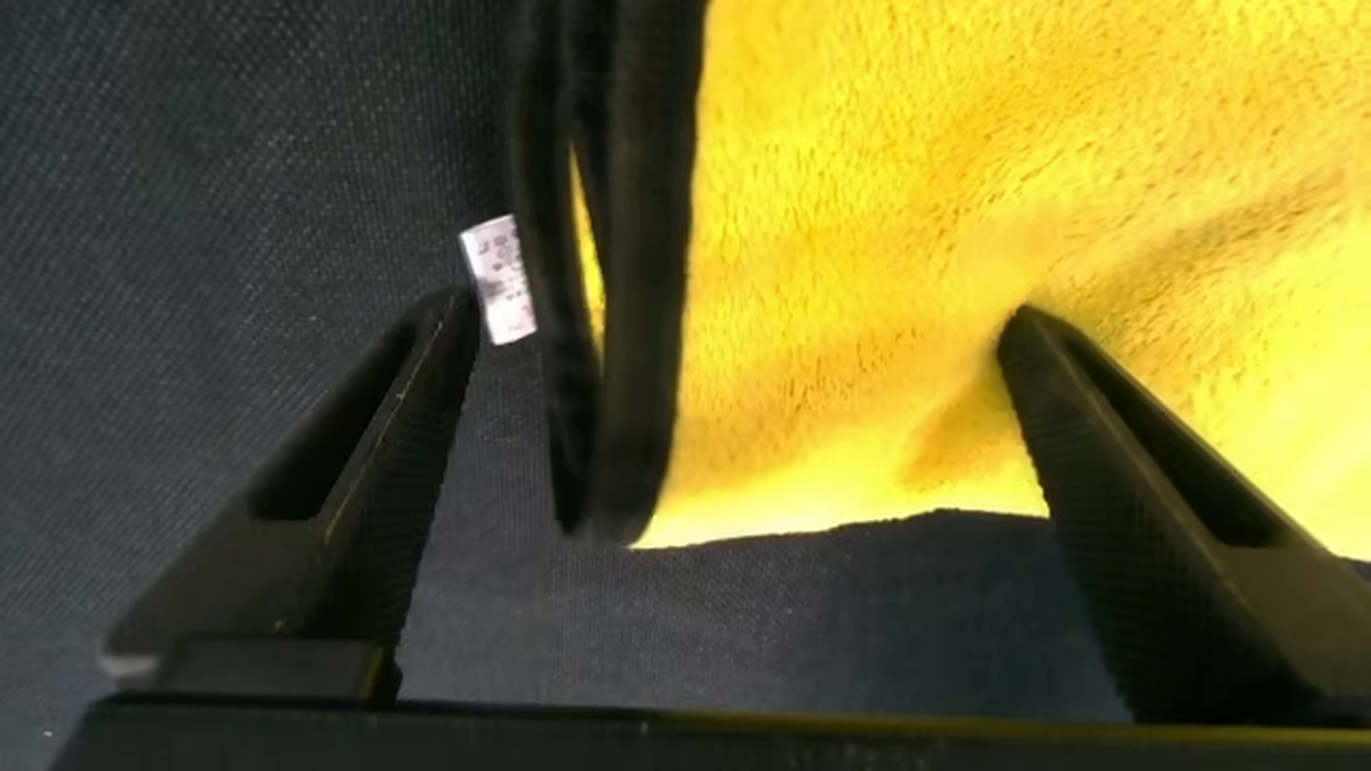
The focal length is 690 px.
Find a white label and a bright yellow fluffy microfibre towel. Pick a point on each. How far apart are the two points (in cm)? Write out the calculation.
White label: pixel (493, 238), depth: about 12.3 cm
Bright yellow fluffy microfibre towel: pixel (977, 157), depth: about 11.0 cm
Offset in the image plane: about 8.1 cm
Depth offset = 12.3 - 11.0 = 1.3 cm
Straight-line distance = sqrt(offset in the image plane^2 + depth offset^2) = sqrt(8.1^2 + 1.3^2) = 8.2 cm
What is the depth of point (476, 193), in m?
0.121
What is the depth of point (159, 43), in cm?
11.1
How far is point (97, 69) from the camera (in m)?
0.114
